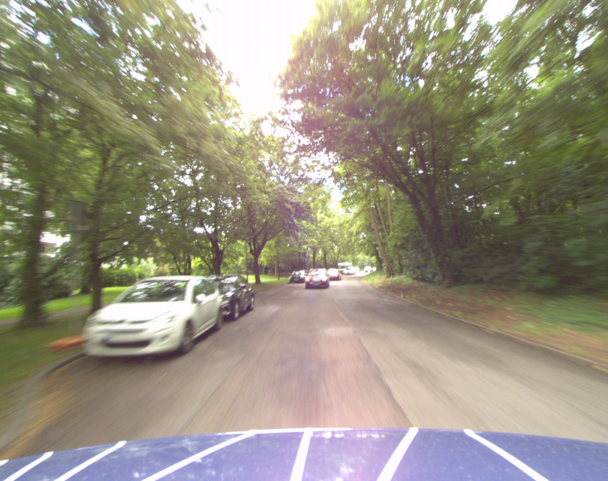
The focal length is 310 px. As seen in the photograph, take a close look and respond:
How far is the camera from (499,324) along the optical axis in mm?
7982

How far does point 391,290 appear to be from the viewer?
66.4ft

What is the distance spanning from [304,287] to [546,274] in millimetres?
19194

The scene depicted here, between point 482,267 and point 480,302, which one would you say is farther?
point 482,267

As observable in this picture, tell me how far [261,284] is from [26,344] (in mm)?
23694

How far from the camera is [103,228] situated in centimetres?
1139

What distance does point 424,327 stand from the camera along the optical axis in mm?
8660

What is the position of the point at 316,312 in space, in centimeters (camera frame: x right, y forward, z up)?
(50, 1206, -285)

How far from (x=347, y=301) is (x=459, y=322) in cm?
775

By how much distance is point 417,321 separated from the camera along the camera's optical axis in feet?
31.2

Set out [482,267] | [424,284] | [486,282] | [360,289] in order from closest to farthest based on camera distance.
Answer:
1. [486,282]
2. [482,267]
3. [424,284]
4. [360,289]

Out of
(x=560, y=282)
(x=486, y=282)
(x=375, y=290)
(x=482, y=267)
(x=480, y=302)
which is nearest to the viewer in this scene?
(x=560, y=282)

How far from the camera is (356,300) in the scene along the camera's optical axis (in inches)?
672

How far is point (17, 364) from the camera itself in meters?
5.59

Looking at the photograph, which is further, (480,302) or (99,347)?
(480,302)

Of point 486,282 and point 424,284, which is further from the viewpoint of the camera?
point 424,284

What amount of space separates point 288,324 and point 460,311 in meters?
5.87

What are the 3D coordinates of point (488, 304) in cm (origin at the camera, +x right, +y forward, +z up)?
(624, 1024, -218)

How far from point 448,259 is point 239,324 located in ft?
32.9

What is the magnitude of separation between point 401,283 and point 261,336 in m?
15.2

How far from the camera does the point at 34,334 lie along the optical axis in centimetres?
893

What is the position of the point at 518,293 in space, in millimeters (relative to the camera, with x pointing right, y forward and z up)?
(7395, 10409, -1834)

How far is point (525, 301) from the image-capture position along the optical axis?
374 inches
